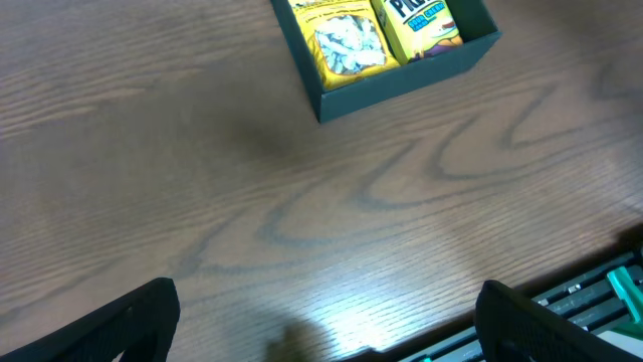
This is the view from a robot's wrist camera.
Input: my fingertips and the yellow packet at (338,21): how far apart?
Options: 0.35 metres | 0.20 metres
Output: 0.35 metres
